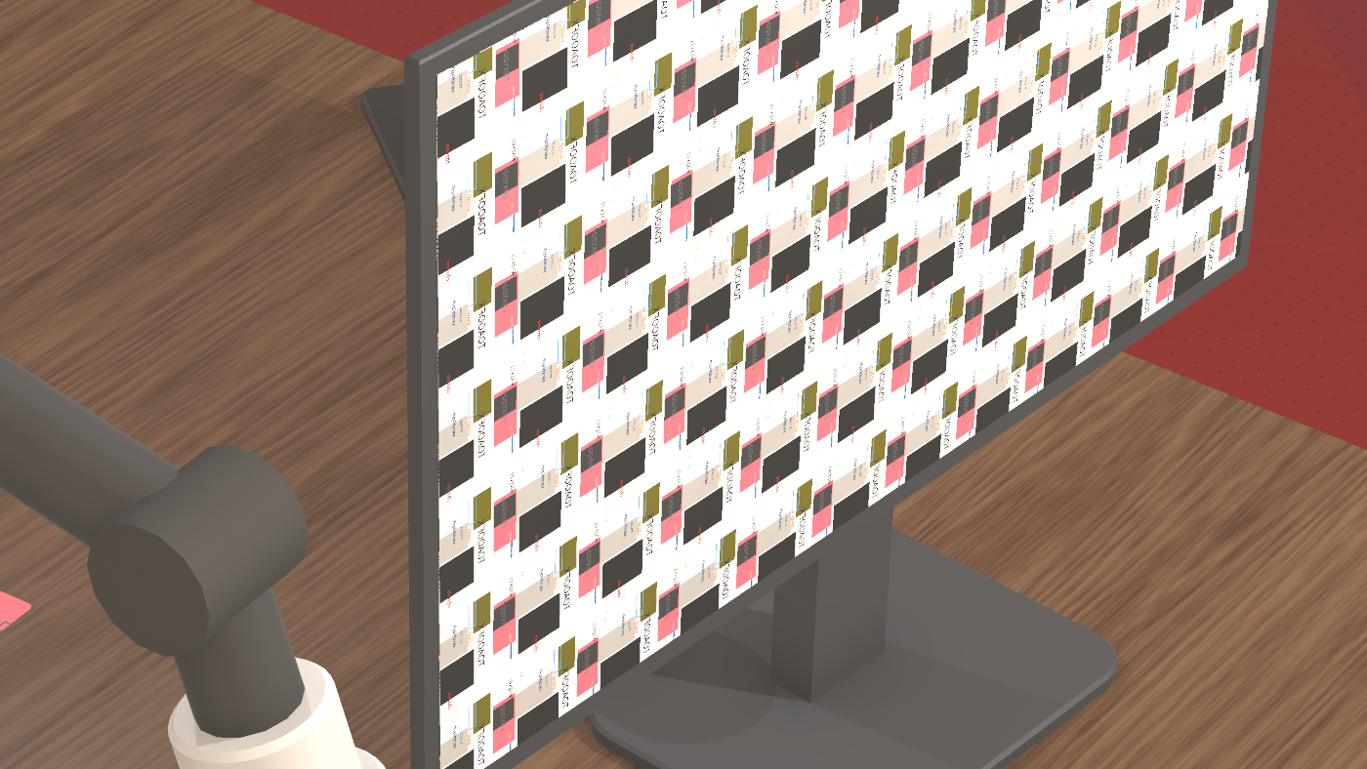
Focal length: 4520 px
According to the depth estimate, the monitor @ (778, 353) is 2.0 metres from the camera.
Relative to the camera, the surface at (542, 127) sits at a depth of 1.8 metres.
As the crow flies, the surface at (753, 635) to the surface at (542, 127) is 0.5 metres.
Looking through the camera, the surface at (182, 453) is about 2.3 metres away.
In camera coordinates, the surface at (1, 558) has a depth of 2.2 metres.
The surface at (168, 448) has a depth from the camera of 2.3 metres.
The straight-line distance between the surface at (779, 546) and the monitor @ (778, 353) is 0.1 metres.
